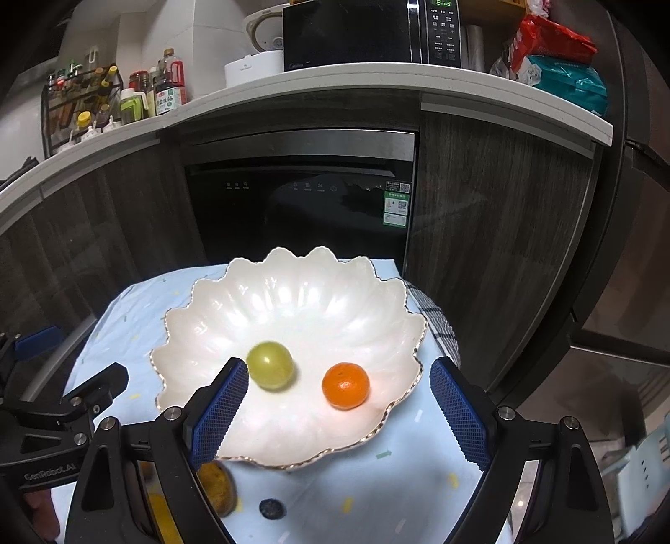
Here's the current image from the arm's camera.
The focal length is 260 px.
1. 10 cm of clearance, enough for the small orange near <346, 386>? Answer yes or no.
Yes
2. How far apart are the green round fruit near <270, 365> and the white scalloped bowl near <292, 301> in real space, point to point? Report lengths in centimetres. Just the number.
12.5
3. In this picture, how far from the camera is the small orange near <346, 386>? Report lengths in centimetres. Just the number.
21.8
